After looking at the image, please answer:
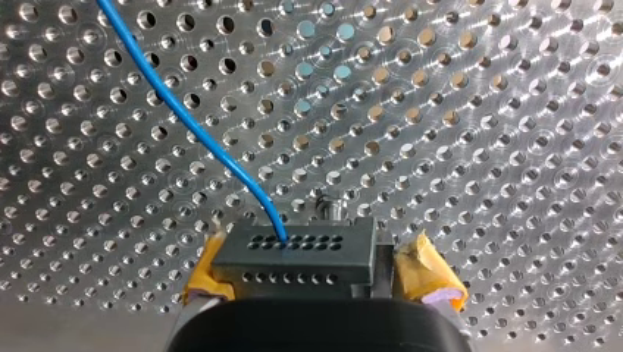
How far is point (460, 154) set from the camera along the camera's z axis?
0.25 meters

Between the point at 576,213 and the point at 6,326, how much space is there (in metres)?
0.40

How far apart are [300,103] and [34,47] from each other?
0.14 meters

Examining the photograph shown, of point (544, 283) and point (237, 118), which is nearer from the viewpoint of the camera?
point (237, 118)

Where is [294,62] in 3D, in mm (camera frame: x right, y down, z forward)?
(-10, -66, 232)

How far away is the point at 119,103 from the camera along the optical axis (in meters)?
0.25

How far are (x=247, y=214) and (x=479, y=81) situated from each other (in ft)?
0.51

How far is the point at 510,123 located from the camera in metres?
0.24

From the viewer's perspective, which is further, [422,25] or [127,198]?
[127,198]

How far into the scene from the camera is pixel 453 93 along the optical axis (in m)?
0.23

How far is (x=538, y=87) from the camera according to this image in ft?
0.76

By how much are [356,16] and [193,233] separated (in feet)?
0.54

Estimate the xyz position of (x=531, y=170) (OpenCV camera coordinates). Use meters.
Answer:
(0.124, -0.010, 0.253)

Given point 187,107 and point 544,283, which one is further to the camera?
point 544,283

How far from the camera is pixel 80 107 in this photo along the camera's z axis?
0.816 feet

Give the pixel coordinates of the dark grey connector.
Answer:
(297, 254)

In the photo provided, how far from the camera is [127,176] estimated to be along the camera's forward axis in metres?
0.27

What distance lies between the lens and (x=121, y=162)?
0.862ft
